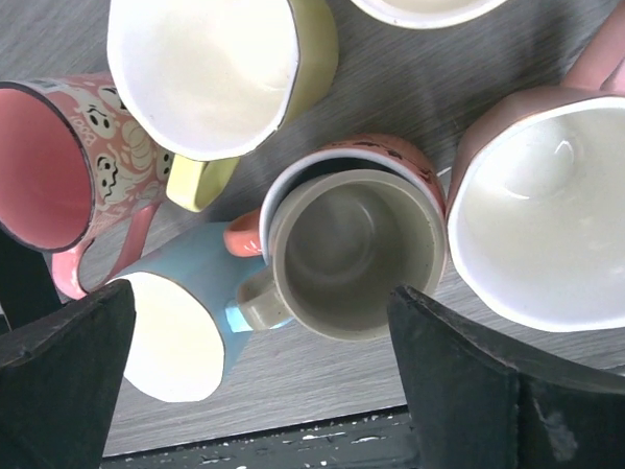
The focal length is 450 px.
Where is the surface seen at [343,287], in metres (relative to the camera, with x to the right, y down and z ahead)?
(0.014, 0.025, 0.213)

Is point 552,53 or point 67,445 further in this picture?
point 552,53

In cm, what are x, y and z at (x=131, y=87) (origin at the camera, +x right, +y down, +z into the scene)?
(-7.7, -6.3, 18.5)

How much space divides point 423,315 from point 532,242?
0.443 feet

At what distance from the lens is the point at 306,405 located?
14.68 inches

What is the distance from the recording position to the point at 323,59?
0.671 ft

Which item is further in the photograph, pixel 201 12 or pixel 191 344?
pixel 191 344

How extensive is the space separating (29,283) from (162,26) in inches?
10.42

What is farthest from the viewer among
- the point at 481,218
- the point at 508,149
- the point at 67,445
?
the point at 508,149

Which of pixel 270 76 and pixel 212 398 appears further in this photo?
pixel 212 398

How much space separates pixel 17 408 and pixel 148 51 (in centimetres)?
15.7

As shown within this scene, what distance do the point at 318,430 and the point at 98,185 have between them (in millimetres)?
277

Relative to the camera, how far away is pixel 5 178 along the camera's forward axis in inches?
9.11

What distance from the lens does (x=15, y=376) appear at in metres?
0.073

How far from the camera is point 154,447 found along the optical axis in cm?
45.4

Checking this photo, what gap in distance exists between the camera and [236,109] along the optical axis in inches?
7.98

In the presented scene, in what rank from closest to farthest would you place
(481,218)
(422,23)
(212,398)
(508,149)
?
(422,23), (481,218), (508,149), (212,398)

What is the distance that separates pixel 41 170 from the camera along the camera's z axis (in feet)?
0.799

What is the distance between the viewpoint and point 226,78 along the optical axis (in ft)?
0.766

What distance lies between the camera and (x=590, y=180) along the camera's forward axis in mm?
237

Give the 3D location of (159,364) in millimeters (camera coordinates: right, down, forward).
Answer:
(-89, 75, 252)

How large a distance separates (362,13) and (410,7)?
4.08 inches

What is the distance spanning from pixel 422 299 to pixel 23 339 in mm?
98
